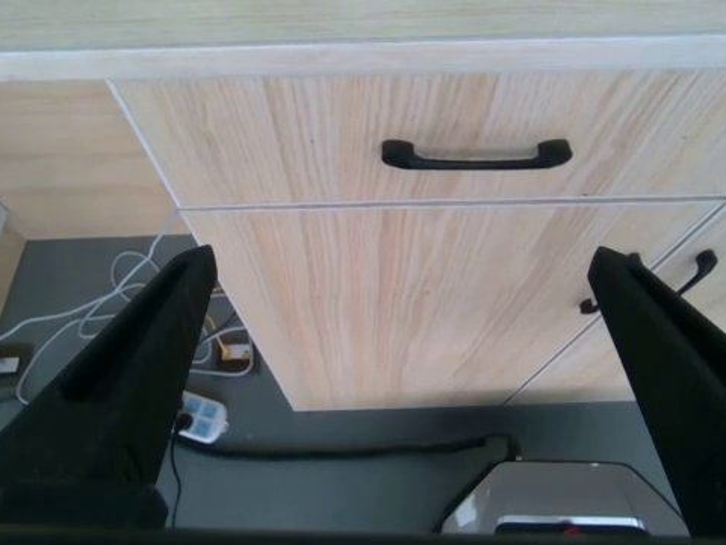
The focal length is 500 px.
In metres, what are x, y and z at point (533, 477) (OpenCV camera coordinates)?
(0.284, 0.342, 0.835)

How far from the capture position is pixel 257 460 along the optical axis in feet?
3.39

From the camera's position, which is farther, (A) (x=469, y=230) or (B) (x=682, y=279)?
(B) (x=682, y=279)

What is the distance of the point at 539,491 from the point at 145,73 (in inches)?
32.21

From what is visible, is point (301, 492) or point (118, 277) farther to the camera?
point (118, 277)

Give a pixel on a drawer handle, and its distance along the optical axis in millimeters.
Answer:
(477,164), 342 millimeters

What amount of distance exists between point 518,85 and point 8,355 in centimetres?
122.1

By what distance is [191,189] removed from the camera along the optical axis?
38.1 centimetres

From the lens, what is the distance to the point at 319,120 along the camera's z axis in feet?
1.06

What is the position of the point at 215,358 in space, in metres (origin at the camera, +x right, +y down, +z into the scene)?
(-0.324, 0.188, 1.116)

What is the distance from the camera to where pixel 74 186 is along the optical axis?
1083 mm

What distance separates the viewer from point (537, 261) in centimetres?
50.1

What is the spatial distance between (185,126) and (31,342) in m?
1.04

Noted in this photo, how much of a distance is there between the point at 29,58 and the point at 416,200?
0.26 m

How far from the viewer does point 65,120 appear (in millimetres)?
924

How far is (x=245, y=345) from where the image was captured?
112.4cm

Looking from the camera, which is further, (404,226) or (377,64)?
(404,226)

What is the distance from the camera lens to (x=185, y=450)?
1041 millimetres
